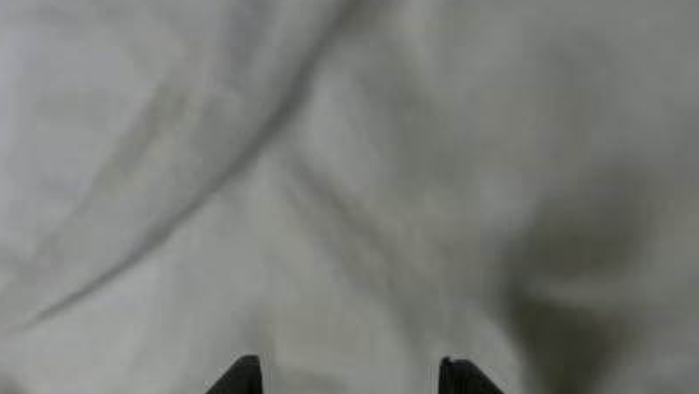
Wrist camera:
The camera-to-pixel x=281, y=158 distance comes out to 136mm.
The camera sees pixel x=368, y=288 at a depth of 130mm.
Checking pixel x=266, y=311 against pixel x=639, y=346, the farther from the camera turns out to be pixel x=266, y=311.
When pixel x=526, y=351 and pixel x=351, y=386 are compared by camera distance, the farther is pixel x=351, y=386.
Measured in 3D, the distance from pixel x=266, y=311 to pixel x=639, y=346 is 91mm.
